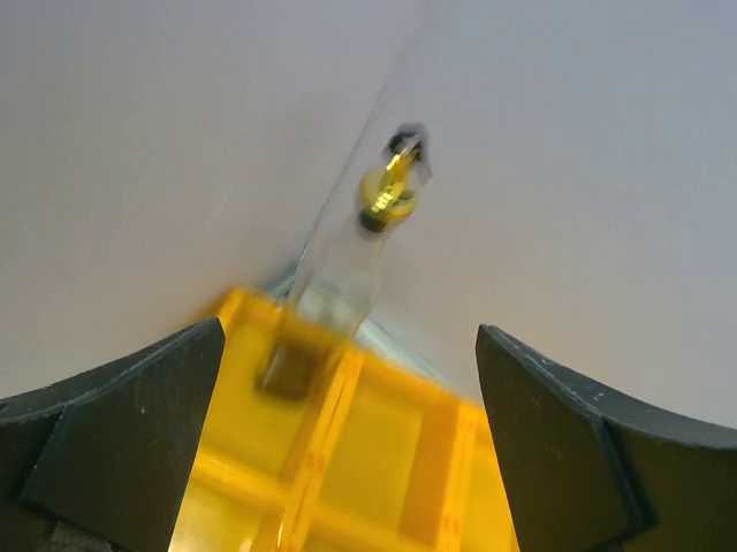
> Compute the depth of point (172, 352) in camera coordinates. I need it in cm. Just the number.
11.3
> Please report the distance between the lens and point (222, 419). I need it in cm. Just the number.
40.3
> Please report the distance between the lens and point (463, 114). I need it in cm. Just the number.
33.5
> How far do you reckon point (463, 114) is from point (381, 408), in cm? Just the number.
29.8
> Which of point (381, 408) or point (218, 487) is the shorter distance from the camera?
point (218, 487)
> If I'm looking through this camera, how far away is point (609, 74), in cm? Just the number.
26.9
> What's the range from the camera to point (206, 17), in cm? Just the number.
16.3
